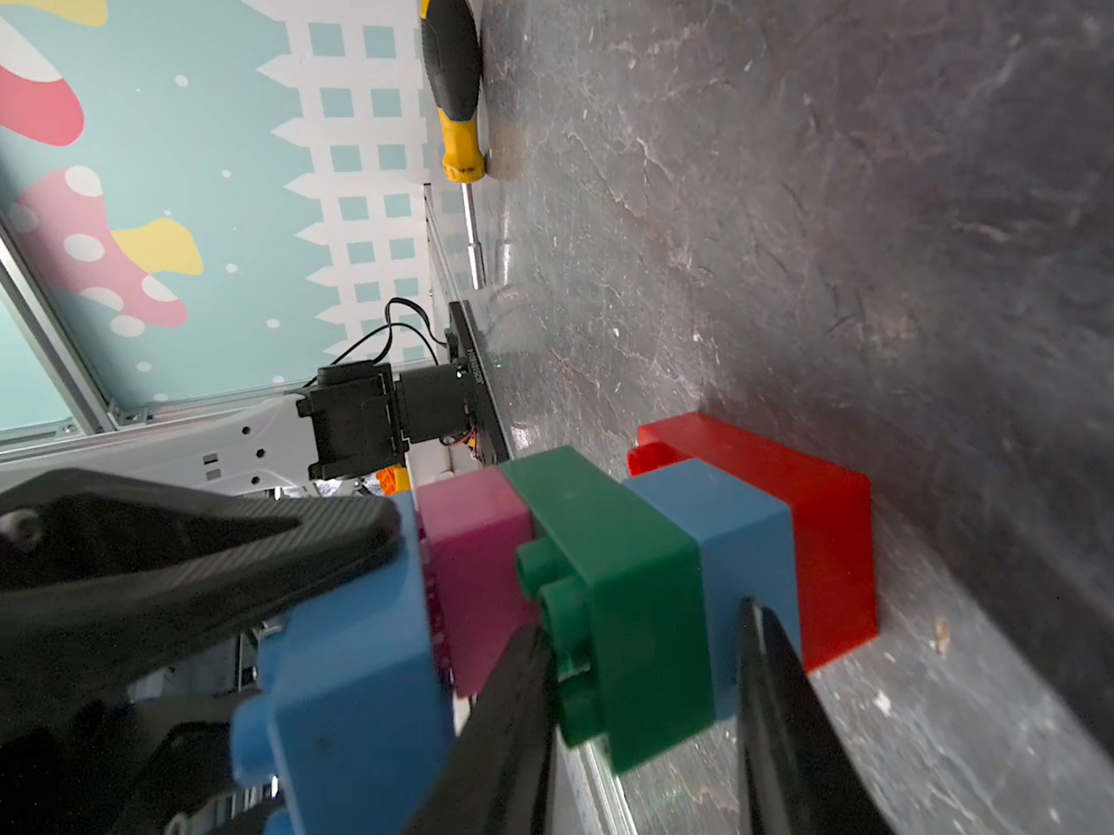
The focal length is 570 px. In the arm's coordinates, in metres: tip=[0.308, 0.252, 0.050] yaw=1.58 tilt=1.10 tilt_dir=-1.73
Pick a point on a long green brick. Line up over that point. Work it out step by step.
Long green brick: at (613, 565)
Where the gripper would land: (642, 670)
Gap right in the image ≈ -0.001 m
Gap up in the image ≈ 0.021 m
Image right, in the arm's axes = (cos(yaw), sin(yaw)) = (cos(1.58), sin(1.58)) = (-0.009, 1.000)
Image up, in the arm's axes = (-sin(yaw), cos(yaw)) = (-1.000, -0.009)
Move = gap right × image right + gap up × image up = -0.001 × (-0.009, 1.000) + 0.021 × (-1.000, -0.009) = (-0.021, -0.001) m
Goal = tip + move = (0.308, 0.252) + (-0.021, -0.001) = (0.287, 0.251) m
Length of the move = √((-0.021)² + (-0.001)²) = 0.021 m
Lined up before moving (within 0.02 m)? 0.021 ≥ 0.02, so no
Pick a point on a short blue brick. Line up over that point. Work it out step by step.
Short blue brick: at (738, 522)
Where the gripper would land: (642, 670)
Gap right in the image ≈ 0.000 m
Gap up in the image ≈ 0.022 m
Image right, in the arm's axes = (cos(yaw), sin(yaw)) = (cos(1.58), sin(1.58)) = (-0.009, 1.000)
Image up, in the arm's axes = (-sin(yaw), cos(yaw)) = (-1.000, -0.009)
Move = gap right × image right + gap up × image up = 0.000 × (-0.009, 1.000) + 0.022 × (-1.000, -0.009) = (-0.022, 0.000) m
Goal = tip + move = (0.308, 0.252) + (-0.022, 0.000) = (0.286, 0.252) m
Length of the move = √((-0.022)² + 0.000²) = 0.022 m
Lined up before moving (within 0.02 m)? 0.022 ≥ 0.02, so no
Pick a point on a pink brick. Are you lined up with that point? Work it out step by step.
Pink brick: at (472, 512)
Where the gripper would land: (642, 670)
Gap right in the image ≈ -0.035 m
Gap up in the image ≈ 0.014 m
Image right, in the arm's axes = (cos(yaw), sin(yaw)) = (cos(1.58), sin(1.58)) = (-0.009, 1.000)
Image up, in the arm's axes = (-sin(yaw), cos(yaw)) = (-1.000, -0.009)
Move = gap right × image right + gap up × image up = -0.035 × (-0.009, 1.000) + 0.014 × (-1.000, -0.009) = (-0.014, -0.035) m
Goal = tip + move = (0.308, 0.252) + (-0.014, -0.035) = (0.294, 0.217) m
Length of the move = √((-0.014)² + (-0.035)²) = 0.038 m
Lined up (within 0.02 m)? 0.038 ≥ 0.02, so no
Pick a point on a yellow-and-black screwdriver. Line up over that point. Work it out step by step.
Yellow-and-black screwdriver: at (443, 7)
Where the gripper would land: (642, 670)
Gap right in the image ≈ -0.300 m
Gap up in the image ≈ 0.146 m
Image right, in the arm's axes = (cos(yaw), sin(yaw)) = (cos(1.58), sin(1.58)) = (-0.009, 1.000)
Image up, in the arm's axes = (-sin(yaw), cos(yaw)) = (-1.000, -0.009)
Move = gap right × image right + gap up × image up = -0.300 × (-0.009, 1.000) + 0.146 × (-1.000, -0.009) = (-0.143, -0.301) m
Goal = tip + move = (0.308, 0.252) + (-0.143, -0.301) = (0.165, -0.049) m
Length of the move = √((-0.143)² + (-0.301)²) = 0.333 m
Lined up before moving (within 0.02 m)? 0.333 ≥ 0.02, so no
